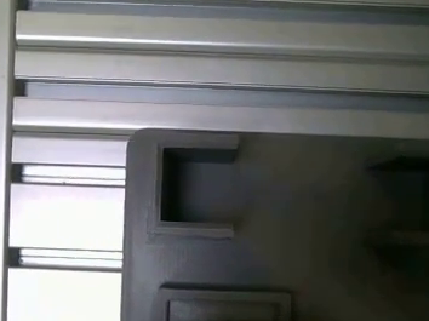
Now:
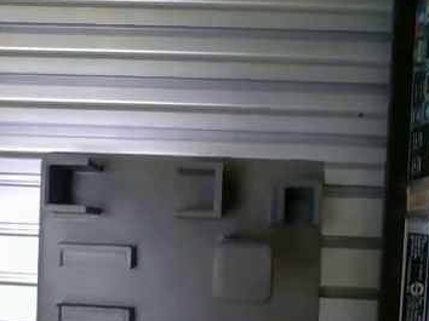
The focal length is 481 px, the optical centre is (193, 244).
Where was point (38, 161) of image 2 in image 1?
[121, 146]
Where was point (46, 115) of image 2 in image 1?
[133, 67]
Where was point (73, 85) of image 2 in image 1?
[179, 16]
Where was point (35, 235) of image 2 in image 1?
[114, 271]
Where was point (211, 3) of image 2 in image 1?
out of view
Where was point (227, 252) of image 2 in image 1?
out of view
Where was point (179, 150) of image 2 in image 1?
[361, 128]
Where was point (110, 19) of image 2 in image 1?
out of view
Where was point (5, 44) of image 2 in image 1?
out of view
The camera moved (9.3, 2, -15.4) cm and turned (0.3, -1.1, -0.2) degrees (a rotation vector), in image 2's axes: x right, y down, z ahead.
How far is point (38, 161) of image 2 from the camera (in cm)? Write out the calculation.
Same point in image 1: (121, 146)
Lens distortion: small
Corrected for the turn = (121, 146) rotated by (-0.3, 1.1, 0.2) degrees = (131, 149)
Parallax in x = 131 - 38 = 93 px
Pixels from centre = 131 - 193 = -62 px
Depth = (focal length × move right - pixels from centre × move ahead) / parallax = (481 × 9.3 - (-62) × (-15.4)) / 93 = (4473.3 - 954.8) / 93 = 3518.5 / 93 = 37.8 cm
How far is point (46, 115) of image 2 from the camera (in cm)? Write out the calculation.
Same point in image 1: (133, 67)
Lens distortion: small
Corrected for the turn = (133, 67) rotated by (-0.3, 1.1, 0.2) degrees = (143, 70)
Parallax in x = 143 - 46 = 97 px
Pixels from centre = 143 - 193 = -50 px
Depth = (focal length × move right - pixels from centre × move ahead) / parallax = (481 × 9.3 - (-50) × (-15.4)) / 97 = (4473.3 - 770) / 97 = 3703.3 / 97 = 38.2 cm
